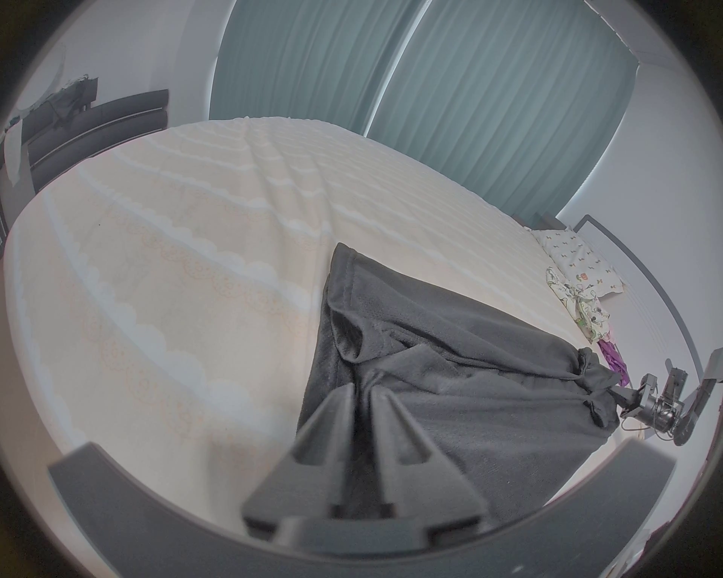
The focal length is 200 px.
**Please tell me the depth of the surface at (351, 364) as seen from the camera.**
104 millimeters

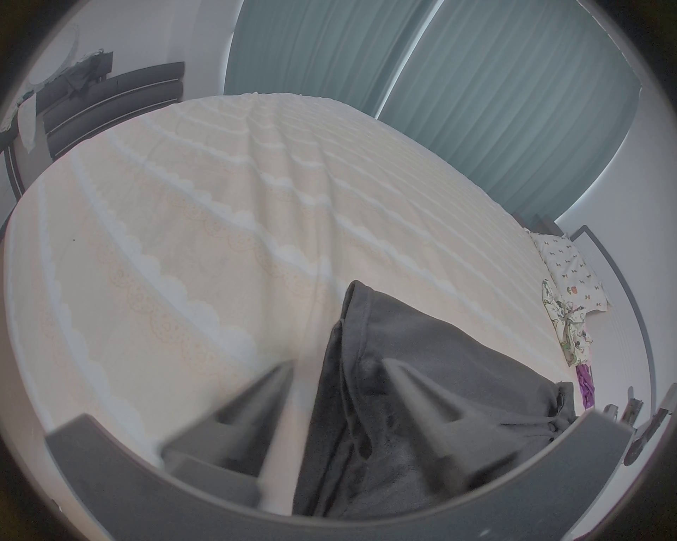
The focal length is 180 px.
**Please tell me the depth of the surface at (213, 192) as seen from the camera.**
149 millimeters

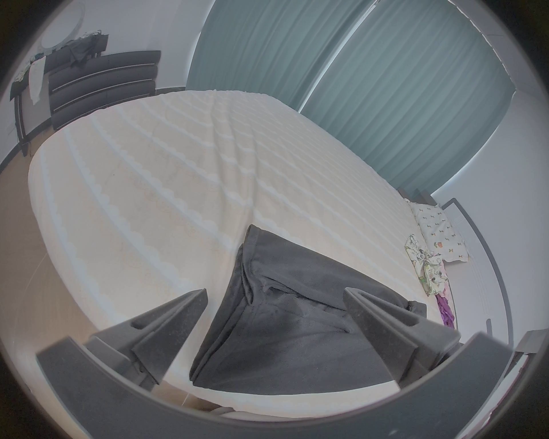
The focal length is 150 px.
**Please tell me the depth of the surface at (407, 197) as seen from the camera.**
1289 millimeters

